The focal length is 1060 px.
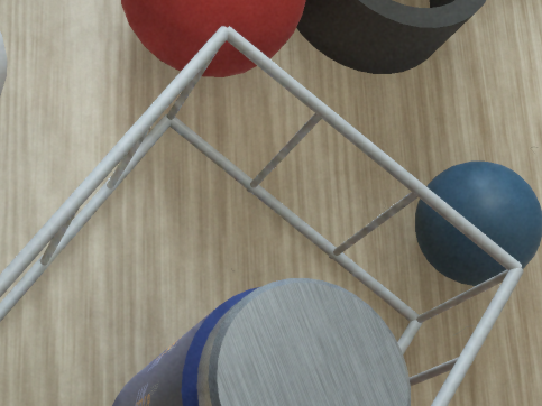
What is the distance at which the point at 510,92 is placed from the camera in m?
0.557

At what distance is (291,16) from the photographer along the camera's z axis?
453mm

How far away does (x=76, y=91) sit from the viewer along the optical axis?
0.469m

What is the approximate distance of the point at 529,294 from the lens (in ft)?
1.697

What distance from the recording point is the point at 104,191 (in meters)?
0.451

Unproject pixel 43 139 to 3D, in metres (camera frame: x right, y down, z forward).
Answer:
(-0.099, -0.028, 0.455)

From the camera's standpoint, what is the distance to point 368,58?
1.694ft

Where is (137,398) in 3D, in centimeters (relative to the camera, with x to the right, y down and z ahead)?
(-4.7, 6.9, 37.3)

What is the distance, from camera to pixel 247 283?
466 millimetres

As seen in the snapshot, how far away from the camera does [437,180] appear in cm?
48.0

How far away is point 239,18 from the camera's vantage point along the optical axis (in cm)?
43.5
